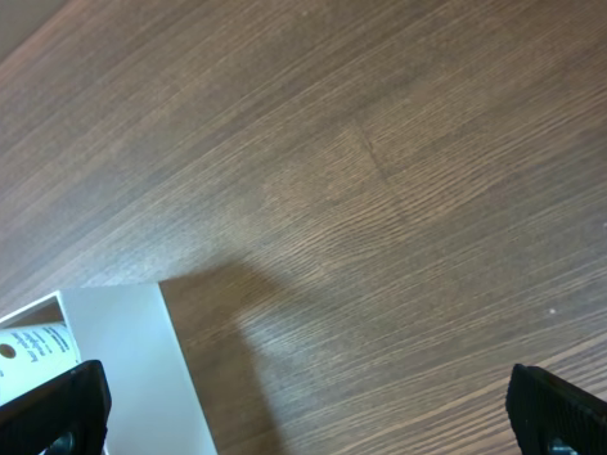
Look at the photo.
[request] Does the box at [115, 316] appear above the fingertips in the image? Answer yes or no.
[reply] Yes.
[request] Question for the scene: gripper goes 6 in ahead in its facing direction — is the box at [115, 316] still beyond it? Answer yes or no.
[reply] yes
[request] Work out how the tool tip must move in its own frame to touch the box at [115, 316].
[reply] It's 6.1 in left, 4.7 in down and 7.3 in forward.
